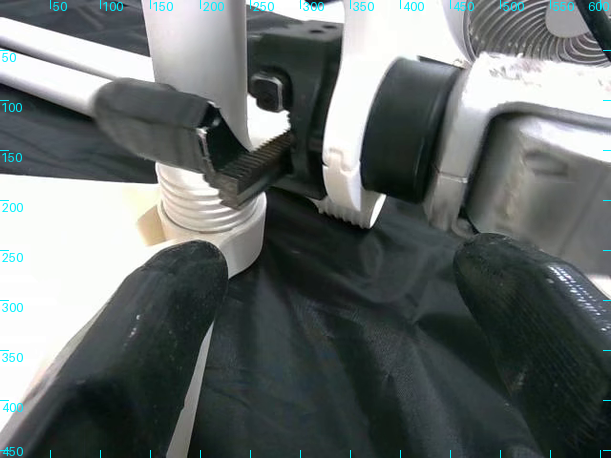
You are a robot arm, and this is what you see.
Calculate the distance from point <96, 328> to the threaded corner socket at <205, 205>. Best guess: 9.5 cm.
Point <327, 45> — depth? Close to 11.1 cm.
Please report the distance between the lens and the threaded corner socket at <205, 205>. The threaded corner socket at <205, 205> sits about 15.4 cm away.
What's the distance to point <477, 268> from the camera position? Roughly 8.6 cm.
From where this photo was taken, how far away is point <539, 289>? Estimated at 6.8 cm.
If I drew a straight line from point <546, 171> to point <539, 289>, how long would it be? It's about 3.6 cm.
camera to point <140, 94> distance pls Depth: 11.7 cm.
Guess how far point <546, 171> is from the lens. 9.0 cm.
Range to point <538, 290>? 6.8 cm, roughly.
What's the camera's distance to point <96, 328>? 6.2 cm, roughly.
